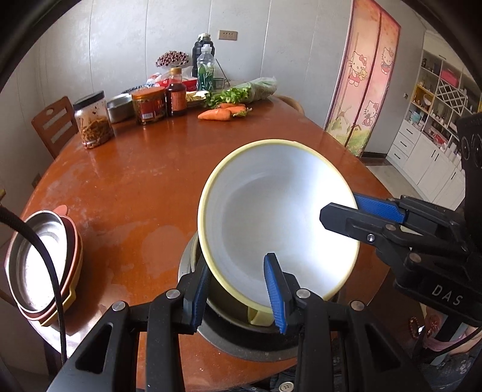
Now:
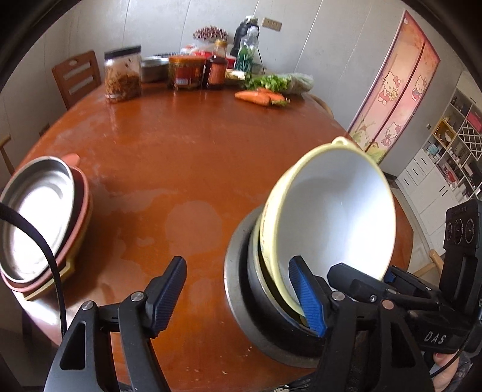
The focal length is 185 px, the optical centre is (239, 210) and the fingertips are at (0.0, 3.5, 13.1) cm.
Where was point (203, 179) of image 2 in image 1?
[169, 205]
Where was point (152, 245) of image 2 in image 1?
[133, 269]
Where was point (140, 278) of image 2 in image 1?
[127, 296]
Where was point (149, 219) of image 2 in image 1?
[129, 249]
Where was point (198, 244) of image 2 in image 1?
[168, 262]
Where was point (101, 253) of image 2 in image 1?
[96, 282]
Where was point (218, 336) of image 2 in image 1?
[191, 340]
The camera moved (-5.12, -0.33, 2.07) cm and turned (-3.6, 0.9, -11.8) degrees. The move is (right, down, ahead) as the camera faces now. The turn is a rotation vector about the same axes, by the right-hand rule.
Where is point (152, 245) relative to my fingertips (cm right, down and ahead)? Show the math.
In image 1: (133, 269)
Lens distortion: too large to triangulate
Depth by eye ≈ 15.5 cm
Right of the camera ≈ -8.0 cm
Down from the camera ≈ 3.3 cm
Offset = (right, down, depth) - fingertips = (-8.0, 3.3, 15.5) - (0.0, 3.5, 13.1) = (-8.0, -0.2, 2.4) cm
Would closing now pinch that exact spot? no
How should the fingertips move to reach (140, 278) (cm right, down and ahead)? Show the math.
In image 1: (127, 296)
Lens distortion: too large to triangulate
Depth by eye ≈ 13.5 cm
Right of the camera ≈ -8.4 cm
Down from the camera ≈ 5.8 cm
Offset = (right, down, depth) - fingertips = (-8.4, 5.8, 13.5) - (0.0, 3.5, 13.1) = (-8.4, 2.3, 0.4) cm
Would closing now pinch that exact spot? no
